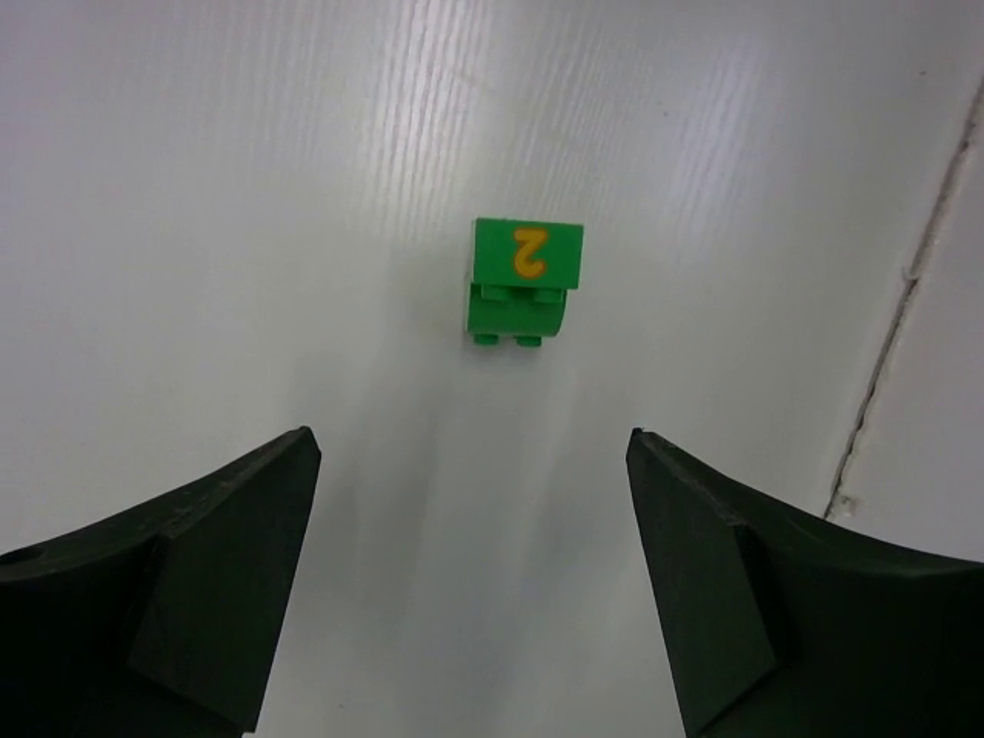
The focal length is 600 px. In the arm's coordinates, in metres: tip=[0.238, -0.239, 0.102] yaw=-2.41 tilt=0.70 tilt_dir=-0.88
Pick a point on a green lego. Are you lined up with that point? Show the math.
Green lego: at (528, 260)
Going straight down, the gripper lands at: (470, 374)
Offset right in the image ≈ 0.017 m
Offset up in the image ≈ 0.045 m
Image right, in the arm's axes = (cos(yaw), sin(yaw)) = (cos(-2.41), sin(-2.41)) = (-0.744, -0.668)
Image up, in the arm's axes = (-sin(yaw), cos(yaw)) = (0.668, -0.744)
Move = offset right · image right + offset up · image up = 0.017 · (-0.744, -0.668) + 0.045 · (0.668, -0.744) = (0.017, -0.045) m
Goal = tip + move = (0.238, -0.239) + (0.017, -0.045) = (0.255, -0.284) m
Length of the move = √(0.017² + (-0.045)²) = 0.048 m
Lined up (within 0.02 m)? 0.048 ≥ 0.02, so no
